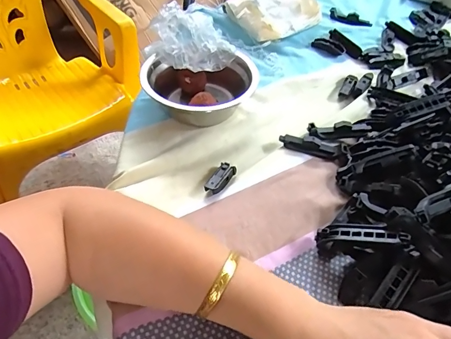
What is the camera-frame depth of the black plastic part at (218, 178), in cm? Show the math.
Edges: (228, 163), (207, 191)
Real size across the view ≈ 3.7 cm
Apparent size = √((228 - 207)² + (191 - 163)²) = 35 px
Focal length ≈ 360 px
Distance from the camera = focal length × real size / apparent size = 360 × 3.7 / 35 = 38.1 cm
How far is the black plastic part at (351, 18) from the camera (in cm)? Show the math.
Edges: (329, 13), (372, 24)
Real size across the view ≈ 7.5 cm
Apparent size = √((372 - 329)² + (24 - 13)²) = 44 px
Distance from the camera = focal length × real size / apparent size = 360 × 7.5 / 44 = 61.4 cm
